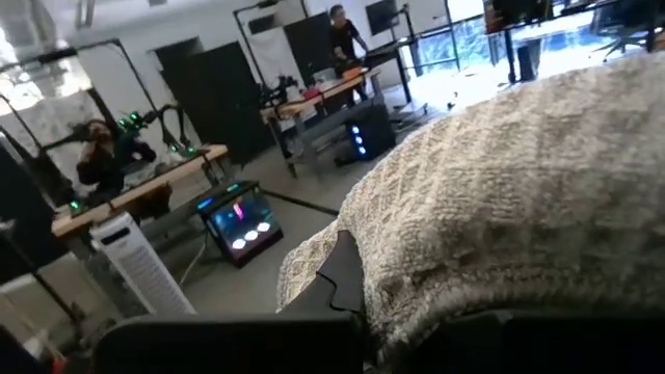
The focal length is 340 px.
* **shallower of the surface at (318, 74) and the surface at (24, 292):** the surface at (24, 292)
* **depth of the surface at (99, 316):** 2.53 m
* **farther-by the surface at (524, 20) vs the surface at (510, 247):** 3.89 m
